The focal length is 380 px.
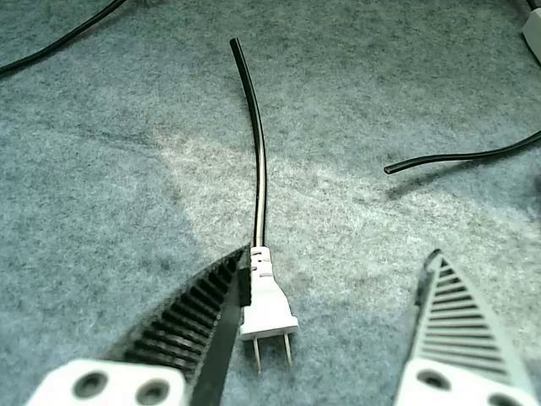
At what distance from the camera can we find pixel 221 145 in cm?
20.7

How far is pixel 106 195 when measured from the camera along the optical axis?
189 mm

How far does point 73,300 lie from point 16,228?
4.8 centimetres

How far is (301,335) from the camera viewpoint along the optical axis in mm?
162

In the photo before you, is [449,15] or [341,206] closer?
[341,206]

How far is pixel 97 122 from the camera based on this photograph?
210mm

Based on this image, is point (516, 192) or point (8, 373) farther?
point (516, 192)

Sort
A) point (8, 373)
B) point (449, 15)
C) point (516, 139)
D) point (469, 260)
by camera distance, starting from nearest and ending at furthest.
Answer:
point (8, 373), point (469, 260), point (516, 139), point (449, 15)

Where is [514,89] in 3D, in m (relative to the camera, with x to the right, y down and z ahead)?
(0.152, -0.071, 0.240)

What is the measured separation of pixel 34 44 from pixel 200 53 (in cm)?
10.3

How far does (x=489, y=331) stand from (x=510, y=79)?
8.58 inches

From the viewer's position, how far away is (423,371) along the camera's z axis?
7.4 cm

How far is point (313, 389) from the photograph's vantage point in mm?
153

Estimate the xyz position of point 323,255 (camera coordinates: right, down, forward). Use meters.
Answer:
(0.025, 0.025, 0.180)

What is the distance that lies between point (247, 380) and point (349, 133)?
0.452 ft

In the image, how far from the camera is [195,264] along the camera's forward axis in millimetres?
175

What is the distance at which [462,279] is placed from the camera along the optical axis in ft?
0.346

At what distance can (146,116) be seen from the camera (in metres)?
0.214

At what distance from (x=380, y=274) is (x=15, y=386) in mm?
158

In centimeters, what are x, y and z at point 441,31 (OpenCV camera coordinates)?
(11.7, -11.7, 26.3)

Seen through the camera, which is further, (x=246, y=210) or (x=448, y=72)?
(x=448, y=72)

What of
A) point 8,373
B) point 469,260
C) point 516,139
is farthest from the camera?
point 516,139

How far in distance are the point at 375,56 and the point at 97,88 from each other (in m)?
0.172
